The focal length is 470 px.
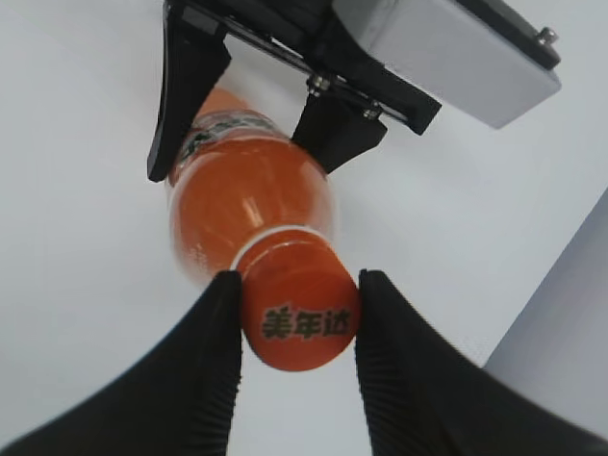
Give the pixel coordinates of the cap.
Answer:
[299, 319]

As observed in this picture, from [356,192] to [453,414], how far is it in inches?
12.25

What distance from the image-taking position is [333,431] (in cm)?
44.6

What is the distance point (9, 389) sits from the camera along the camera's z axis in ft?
1.10

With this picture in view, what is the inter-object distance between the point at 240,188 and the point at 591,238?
460mm

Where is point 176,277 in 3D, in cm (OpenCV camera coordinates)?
(-9.3, 3.6, 34.8)

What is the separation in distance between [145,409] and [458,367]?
49 millimetres

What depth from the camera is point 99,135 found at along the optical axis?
300mm

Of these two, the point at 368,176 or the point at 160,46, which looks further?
the point at 368,176

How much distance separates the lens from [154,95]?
30.2cm

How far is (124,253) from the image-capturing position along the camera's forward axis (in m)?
0.33

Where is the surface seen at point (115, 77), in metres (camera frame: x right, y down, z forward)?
(-0.116, -0.093, 0.292)

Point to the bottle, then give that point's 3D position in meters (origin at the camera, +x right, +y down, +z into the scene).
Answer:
[242,201], at (-0.019, -0.008, 0.146)

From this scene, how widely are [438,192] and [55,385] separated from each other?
1.075 ft

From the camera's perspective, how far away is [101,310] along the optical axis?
1.110ft

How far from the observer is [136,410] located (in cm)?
6.8

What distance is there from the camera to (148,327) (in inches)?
13.93

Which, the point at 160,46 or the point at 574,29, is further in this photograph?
the point at 574,29

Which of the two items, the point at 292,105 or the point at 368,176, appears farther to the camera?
the point at 368,176
